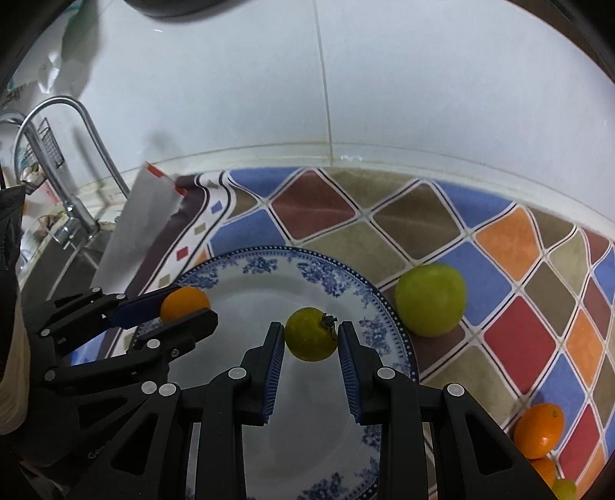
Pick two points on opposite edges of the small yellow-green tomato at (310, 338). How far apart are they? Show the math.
True size ≈ 3.0 cm
Endpoints: (310, 307), (310, 362)
Apparent size = 362 - 307 = 55 px
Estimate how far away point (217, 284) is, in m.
0.188
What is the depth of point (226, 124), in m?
0.218
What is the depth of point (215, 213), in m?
0.264
